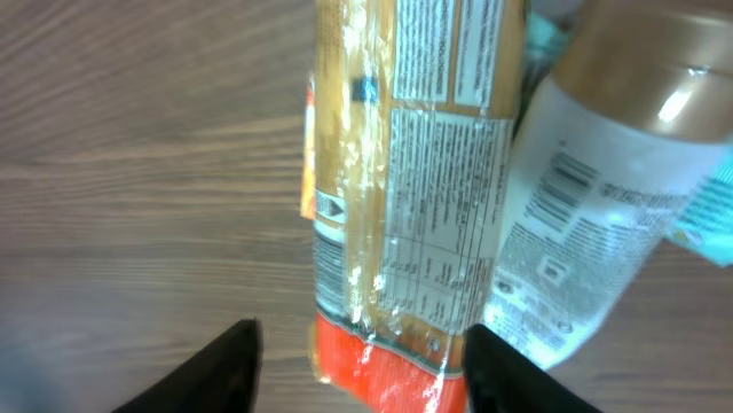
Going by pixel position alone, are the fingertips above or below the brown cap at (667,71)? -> In the frame, the fingertips are below the brown cap at (667,71).
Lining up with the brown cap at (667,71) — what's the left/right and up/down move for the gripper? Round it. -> About 7 centimetres right and 6 centimetres up.
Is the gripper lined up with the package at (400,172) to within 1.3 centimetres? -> no
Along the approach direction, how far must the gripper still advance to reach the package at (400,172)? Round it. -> Close to 6 centimetres.
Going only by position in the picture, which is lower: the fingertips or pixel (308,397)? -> In the picture, pixel (308,397) appears lower than the fingertips.
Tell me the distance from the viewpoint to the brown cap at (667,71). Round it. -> I'd say 8 centimetres.
